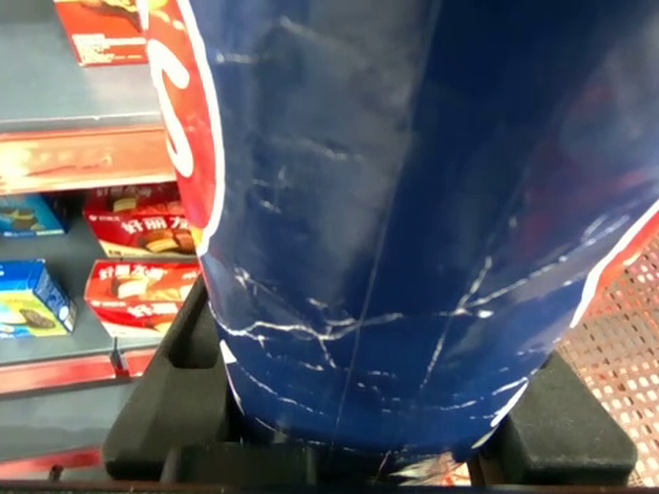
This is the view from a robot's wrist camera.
range to the point at <67, 309> ... 58.6 centimetres.
more distant: the point at <319, 421> or the point at <128, 59> ... The point at <128, 59>.
the point at <162, 317> depth (from camera) ... 56.9 centimetres.
